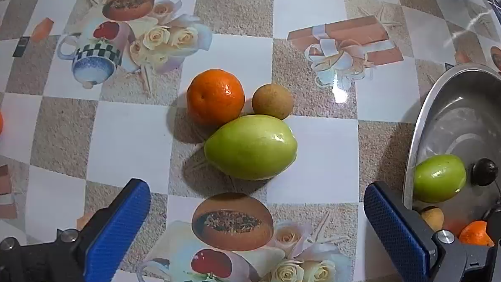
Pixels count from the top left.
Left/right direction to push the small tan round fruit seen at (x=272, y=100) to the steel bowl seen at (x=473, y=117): right.
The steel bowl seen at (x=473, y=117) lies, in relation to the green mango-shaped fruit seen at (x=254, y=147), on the right side of it in the image.
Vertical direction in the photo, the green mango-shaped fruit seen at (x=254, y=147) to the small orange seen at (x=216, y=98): up.
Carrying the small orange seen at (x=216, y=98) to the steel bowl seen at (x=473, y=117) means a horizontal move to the right in the frame.
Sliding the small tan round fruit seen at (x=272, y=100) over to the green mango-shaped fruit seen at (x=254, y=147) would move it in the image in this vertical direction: down.
